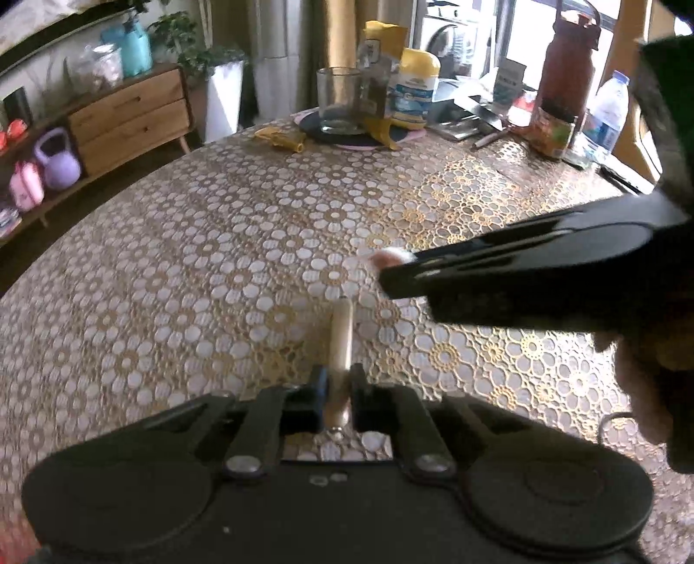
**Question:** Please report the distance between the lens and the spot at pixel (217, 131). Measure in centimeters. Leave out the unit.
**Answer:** 133

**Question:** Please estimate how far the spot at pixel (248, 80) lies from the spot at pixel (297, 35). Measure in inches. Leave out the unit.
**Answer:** 16

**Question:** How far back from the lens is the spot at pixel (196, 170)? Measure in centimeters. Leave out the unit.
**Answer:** 32

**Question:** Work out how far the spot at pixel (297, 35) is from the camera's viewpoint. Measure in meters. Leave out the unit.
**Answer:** 1.12

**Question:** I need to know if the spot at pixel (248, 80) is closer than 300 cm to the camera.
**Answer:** yes

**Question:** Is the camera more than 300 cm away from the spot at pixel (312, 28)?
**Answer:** no

